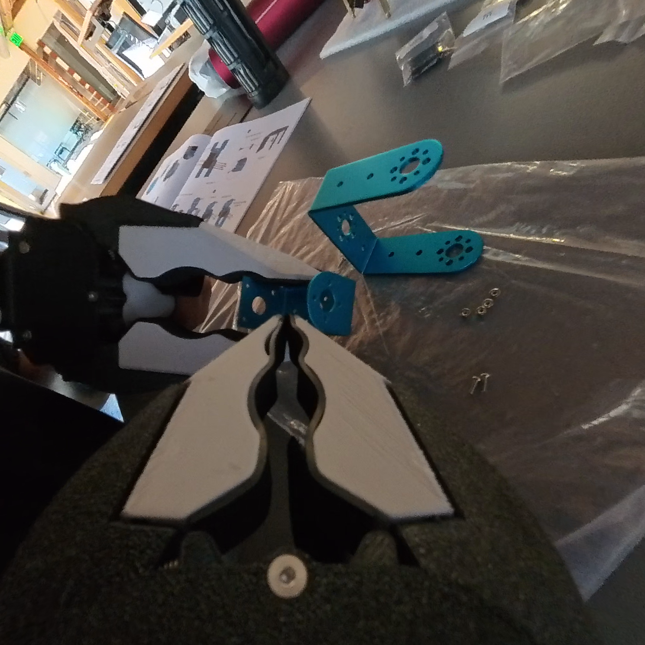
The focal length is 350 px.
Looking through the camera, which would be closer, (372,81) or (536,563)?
(536,563)

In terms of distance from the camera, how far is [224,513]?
6.2 centimetres

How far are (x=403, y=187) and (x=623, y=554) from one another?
0.444 ft

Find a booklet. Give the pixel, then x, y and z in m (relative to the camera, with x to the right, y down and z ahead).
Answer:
(235,171), at (-0.104, -0.174, 0.418)

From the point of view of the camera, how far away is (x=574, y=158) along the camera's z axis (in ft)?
0.571

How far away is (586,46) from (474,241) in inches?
4.63

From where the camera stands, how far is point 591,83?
0.189 meters

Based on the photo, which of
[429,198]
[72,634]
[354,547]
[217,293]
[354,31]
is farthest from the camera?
[354,31]

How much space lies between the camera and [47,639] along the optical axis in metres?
0.039

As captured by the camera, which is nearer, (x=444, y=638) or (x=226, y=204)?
(x=444, y=638)

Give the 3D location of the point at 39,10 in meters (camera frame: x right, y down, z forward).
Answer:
(-3.959, -4.316, 4.918)

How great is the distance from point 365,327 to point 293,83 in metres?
0.377

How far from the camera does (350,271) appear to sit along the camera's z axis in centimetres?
22.3

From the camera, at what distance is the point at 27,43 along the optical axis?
16.093ft

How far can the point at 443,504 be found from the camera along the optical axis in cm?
6.5

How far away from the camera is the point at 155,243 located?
6.30 inches

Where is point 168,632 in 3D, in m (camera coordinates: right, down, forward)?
(-0.020, 0.041, 0.041)

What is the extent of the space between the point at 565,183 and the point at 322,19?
458 mm
